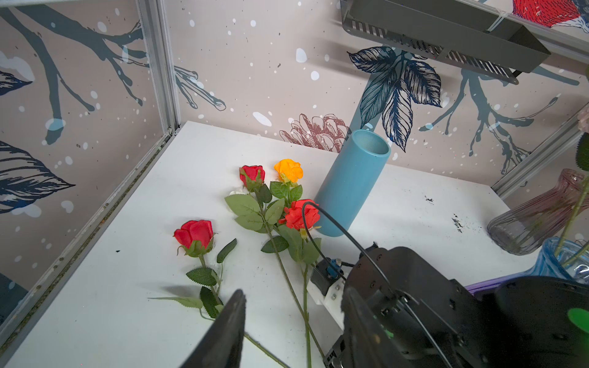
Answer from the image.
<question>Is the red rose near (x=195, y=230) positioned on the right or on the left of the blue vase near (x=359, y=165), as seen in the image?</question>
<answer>left</answer>
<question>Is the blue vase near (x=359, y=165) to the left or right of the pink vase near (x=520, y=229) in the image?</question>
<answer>left</answer>
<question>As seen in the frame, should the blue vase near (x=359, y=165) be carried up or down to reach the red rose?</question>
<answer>down</answer>
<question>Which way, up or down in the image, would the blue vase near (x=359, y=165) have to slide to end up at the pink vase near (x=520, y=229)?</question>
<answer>down</answer>
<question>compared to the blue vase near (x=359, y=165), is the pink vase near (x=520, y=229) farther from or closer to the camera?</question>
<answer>farther</answer>
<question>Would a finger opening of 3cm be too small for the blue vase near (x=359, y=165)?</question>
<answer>Yes.</answer>
